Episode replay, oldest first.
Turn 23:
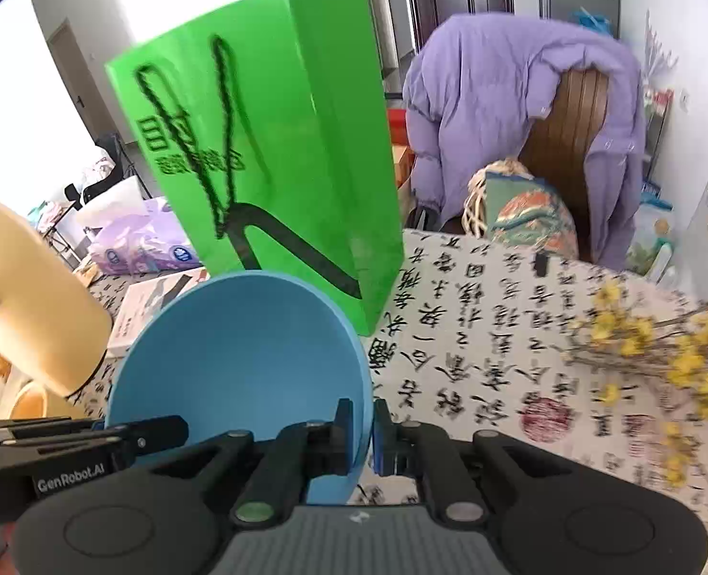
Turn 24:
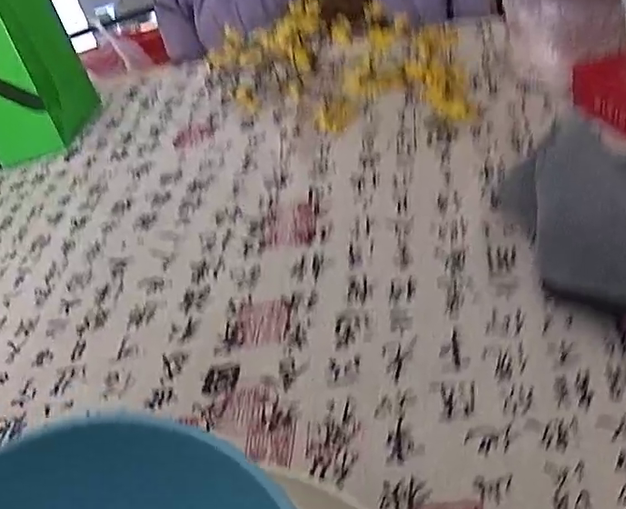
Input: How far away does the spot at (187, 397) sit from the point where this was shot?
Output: Approx. 0.362 m
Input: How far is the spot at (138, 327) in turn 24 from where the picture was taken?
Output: Approx. 0.417 m
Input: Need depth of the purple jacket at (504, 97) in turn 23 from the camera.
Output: Approx. 0.633 m
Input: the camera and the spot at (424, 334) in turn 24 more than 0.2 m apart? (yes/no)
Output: Yes
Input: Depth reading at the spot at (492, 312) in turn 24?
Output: Approx. 0.354 m
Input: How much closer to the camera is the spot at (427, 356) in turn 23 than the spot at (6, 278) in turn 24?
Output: 0.233 m
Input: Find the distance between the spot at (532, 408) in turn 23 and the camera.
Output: Approx. 0.231 m
